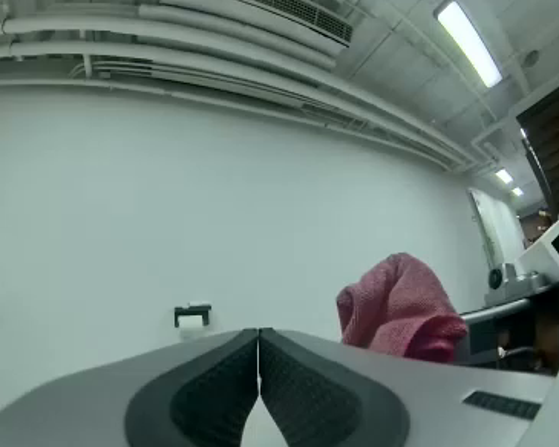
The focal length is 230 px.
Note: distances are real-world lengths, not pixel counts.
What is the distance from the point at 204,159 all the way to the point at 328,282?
1.15 metres

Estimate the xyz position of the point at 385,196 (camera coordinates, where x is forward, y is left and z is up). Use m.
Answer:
(2.203, -1.045, 0.258)

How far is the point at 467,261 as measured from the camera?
8.863ft

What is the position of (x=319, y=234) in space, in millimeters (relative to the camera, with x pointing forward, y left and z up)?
(1626, -280, -81)

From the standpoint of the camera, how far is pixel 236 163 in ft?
4.97

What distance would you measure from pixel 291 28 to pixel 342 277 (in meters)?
1.73

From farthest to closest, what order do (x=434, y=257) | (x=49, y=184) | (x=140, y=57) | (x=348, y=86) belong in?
(x=434, y=257) → (x=348, y=86) → (x=140, y=57) → (x=49, y=184)

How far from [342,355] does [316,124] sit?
210.0 cm

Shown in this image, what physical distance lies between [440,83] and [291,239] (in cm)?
241.5

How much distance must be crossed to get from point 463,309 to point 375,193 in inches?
69.19

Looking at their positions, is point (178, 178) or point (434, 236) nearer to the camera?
point (178, 178)

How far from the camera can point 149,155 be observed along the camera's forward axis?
123.8 cm

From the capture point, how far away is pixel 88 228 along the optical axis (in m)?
0.95

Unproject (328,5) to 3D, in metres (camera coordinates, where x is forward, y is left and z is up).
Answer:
(1.290, -0.395, 1.571)

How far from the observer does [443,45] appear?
153.0cm

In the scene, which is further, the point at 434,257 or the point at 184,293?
the point at 434,257

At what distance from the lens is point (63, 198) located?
0.92 metres

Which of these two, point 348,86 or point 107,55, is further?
point 348,86

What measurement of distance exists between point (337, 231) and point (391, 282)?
1608mm

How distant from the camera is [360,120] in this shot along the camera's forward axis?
2189 millimetres

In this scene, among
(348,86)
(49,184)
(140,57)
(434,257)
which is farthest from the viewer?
(434,257)

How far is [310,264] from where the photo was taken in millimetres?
1502

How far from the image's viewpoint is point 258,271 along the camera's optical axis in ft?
4.31
